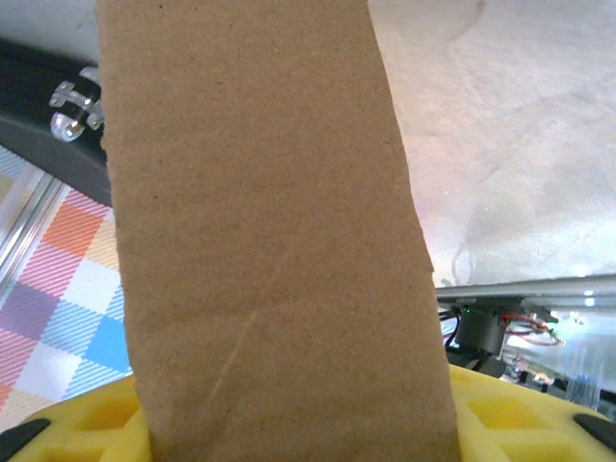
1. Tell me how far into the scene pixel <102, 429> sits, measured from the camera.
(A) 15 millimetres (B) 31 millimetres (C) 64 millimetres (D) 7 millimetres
(C)
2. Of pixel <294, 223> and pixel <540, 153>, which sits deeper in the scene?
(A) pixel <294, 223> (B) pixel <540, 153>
(B)
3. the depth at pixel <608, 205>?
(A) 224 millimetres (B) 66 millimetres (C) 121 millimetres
(A)
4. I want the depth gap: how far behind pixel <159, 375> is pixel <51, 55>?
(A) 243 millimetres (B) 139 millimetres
(A)
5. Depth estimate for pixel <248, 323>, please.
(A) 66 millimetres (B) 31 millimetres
(A)
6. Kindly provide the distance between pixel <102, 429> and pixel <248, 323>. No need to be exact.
30 millimetres.
